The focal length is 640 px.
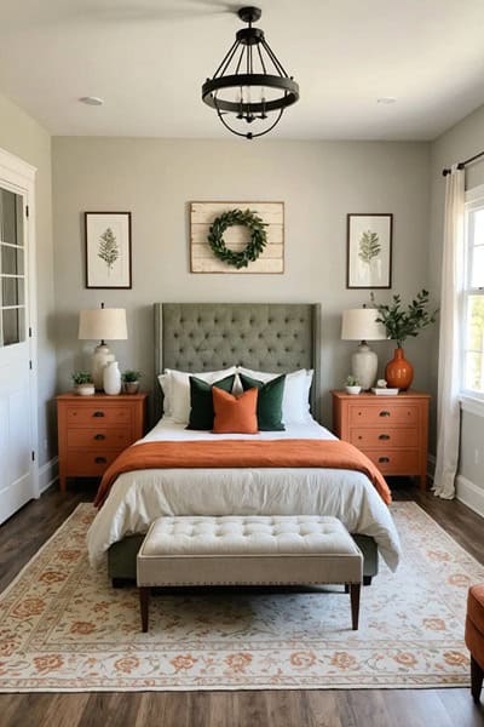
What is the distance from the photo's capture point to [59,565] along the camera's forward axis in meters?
3.85

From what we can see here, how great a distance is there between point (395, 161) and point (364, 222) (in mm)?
615

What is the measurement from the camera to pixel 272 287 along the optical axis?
585 centimetres

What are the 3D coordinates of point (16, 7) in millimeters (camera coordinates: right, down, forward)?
(-1135, -1786, 3195)

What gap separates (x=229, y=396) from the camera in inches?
188

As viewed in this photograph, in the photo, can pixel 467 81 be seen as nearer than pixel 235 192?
Yes

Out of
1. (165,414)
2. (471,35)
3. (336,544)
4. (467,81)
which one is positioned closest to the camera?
(336,544)

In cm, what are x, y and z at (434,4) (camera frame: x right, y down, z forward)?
(96, -179, 316)

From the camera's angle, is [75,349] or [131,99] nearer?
[131,99]

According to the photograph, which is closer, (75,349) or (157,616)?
(157,616)

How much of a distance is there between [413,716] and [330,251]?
165 inches

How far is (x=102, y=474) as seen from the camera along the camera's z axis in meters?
5.41

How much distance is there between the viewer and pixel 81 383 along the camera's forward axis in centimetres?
550

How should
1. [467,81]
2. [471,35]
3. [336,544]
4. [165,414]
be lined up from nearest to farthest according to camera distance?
[336,544]
[471,35]
[467,81]
[165,414]

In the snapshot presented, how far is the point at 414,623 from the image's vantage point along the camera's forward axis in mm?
3125

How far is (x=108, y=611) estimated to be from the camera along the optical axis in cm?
325

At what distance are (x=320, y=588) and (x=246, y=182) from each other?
3.69m

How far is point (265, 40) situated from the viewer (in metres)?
3.56

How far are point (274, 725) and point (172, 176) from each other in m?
4.63

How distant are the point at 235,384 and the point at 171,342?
885mm

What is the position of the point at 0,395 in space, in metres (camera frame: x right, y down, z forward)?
(-1.72, 0.23, 4.53)

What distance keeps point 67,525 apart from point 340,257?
332 cm

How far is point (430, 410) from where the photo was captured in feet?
19.3
